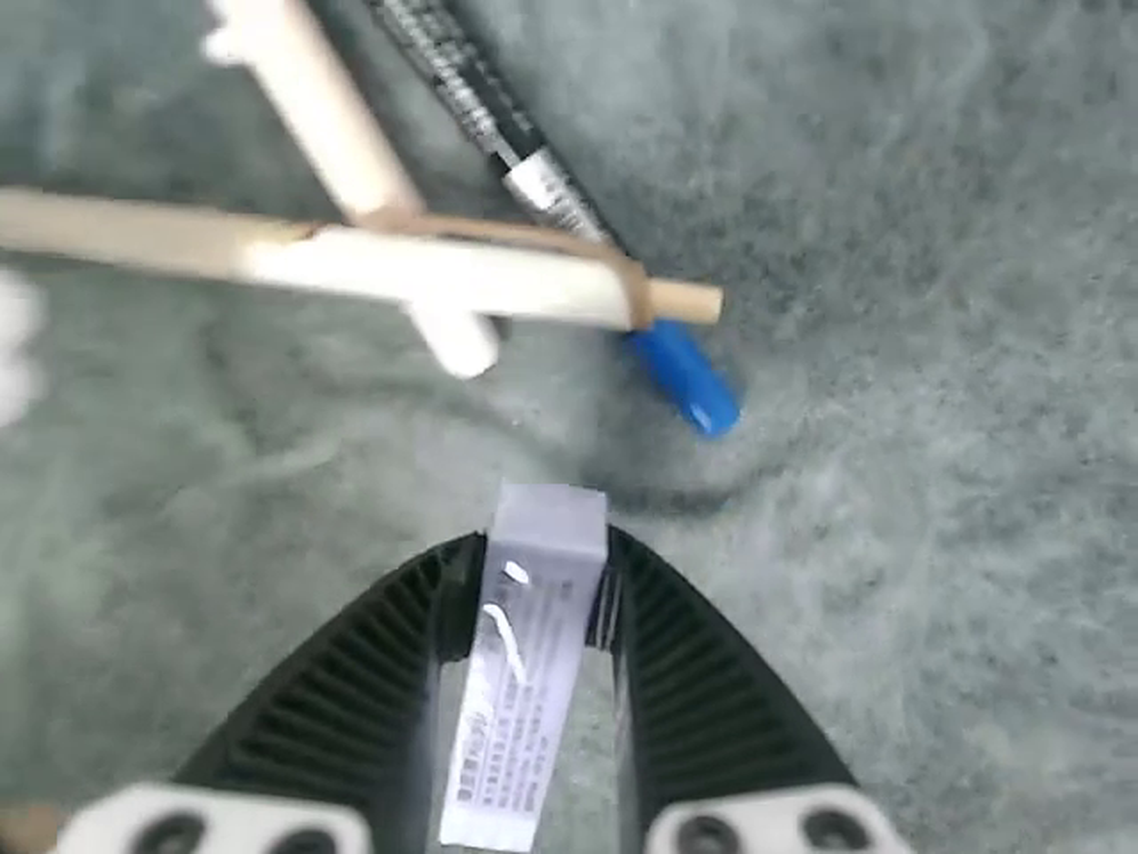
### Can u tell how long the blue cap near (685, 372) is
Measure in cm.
2.5 cm

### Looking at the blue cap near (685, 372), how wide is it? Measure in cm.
1.1 cm

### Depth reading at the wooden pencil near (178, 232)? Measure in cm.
14.0 cm

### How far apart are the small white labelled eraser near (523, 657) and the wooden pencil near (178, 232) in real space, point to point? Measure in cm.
9.4 cm

